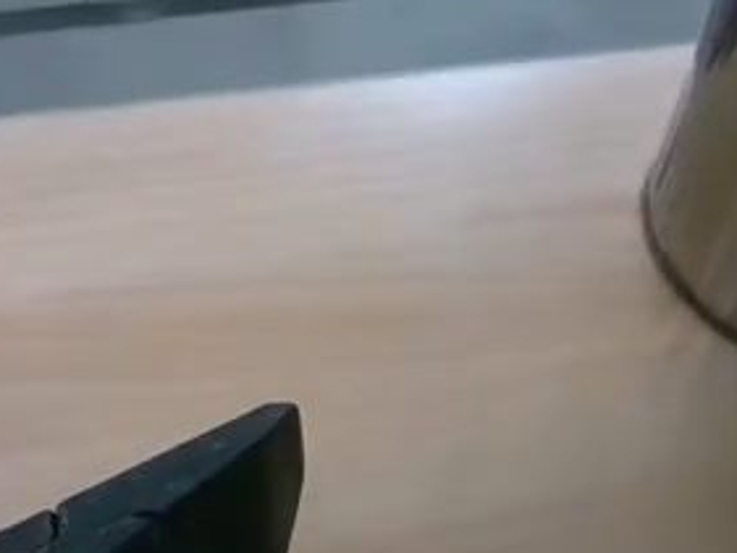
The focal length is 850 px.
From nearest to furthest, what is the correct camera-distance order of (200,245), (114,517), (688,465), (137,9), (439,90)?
(114,517) → (688,465) → (200,245) → (439,90) → (137,9)

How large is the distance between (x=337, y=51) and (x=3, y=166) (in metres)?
1.632

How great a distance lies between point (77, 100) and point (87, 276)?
63.76 inches

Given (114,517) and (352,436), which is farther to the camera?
(352,436)

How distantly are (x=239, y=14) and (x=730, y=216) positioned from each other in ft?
5.887

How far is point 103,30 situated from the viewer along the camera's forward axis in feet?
5.947

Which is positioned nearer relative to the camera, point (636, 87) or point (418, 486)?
point (418, 486)

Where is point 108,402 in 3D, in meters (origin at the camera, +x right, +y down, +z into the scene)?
(-0.046, 0.023, 0.166)

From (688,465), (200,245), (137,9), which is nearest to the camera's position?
(688,465)

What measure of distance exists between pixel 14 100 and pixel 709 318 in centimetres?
171.6

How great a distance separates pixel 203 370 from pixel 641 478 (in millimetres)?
85

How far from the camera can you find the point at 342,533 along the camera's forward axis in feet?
0.491

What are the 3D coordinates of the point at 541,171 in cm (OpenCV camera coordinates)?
(4.1, -2.5, 19.7)

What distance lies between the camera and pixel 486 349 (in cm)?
17.0

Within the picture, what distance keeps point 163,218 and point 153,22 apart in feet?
5.742

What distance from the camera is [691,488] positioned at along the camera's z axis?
0.494 ft

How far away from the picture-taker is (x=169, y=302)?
0.585 ft

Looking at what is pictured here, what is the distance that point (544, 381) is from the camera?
0.165 meters

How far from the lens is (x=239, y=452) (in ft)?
0.304

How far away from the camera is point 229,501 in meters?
0.090

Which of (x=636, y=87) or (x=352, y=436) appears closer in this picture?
(x=352, y=436)

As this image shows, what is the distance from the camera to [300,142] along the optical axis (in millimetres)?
202

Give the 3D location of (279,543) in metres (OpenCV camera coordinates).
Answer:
(-0.010, 0.032, 0.103)
